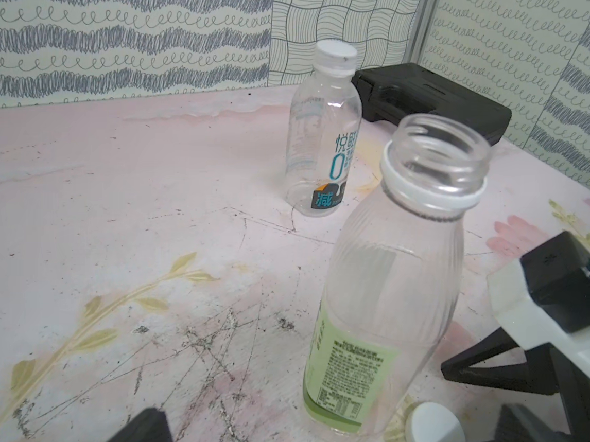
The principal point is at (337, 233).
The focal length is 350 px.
what's the x/y/z offset of the taller bottle from the fingertips in cm? camera axes: x right, y up, z backward
Answer: (2.1, 2.1, -5.1)
